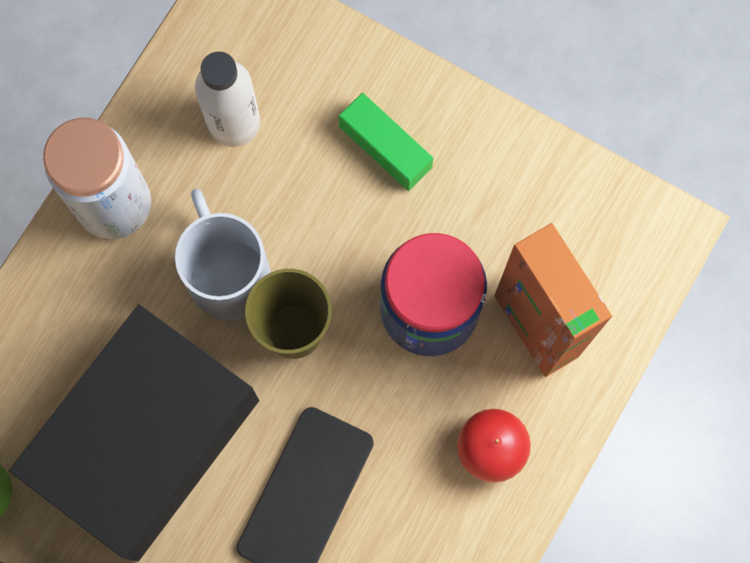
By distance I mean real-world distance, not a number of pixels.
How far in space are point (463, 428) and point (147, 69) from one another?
17.63 inches

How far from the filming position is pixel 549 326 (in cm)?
118.3

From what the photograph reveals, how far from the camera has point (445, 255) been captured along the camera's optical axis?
121.8cm

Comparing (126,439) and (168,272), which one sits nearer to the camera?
(126,439)

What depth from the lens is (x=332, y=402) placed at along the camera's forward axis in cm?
131.0

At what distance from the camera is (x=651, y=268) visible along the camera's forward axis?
52.63 inches

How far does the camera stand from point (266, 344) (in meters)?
1.228

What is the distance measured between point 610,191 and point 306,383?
329 mm

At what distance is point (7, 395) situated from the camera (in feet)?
4.302

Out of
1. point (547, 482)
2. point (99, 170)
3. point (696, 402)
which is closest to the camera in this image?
point (99, 170)

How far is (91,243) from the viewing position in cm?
134.1

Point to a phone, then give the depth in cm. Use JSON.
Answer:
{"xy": [306, 490], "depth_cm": 128.5}

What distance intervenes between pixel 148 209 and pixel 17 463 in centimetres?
26.1

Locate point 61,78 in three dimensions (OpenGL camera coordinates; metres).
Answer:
(-0.498, 0.322, -2.338)

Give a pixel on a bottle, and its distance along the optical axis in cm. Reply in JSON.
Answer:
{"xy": [227, 100], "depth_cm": 125.5}

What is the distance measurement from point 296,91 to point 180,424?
0.343 meters

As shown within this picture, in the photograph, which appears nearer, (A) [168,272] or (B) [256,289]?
(B) [256,289]

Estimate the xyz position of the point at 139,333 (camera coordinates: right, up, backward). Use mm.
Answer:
(-198, -44, -1237)

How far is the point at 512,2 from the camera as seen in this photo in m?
2.366
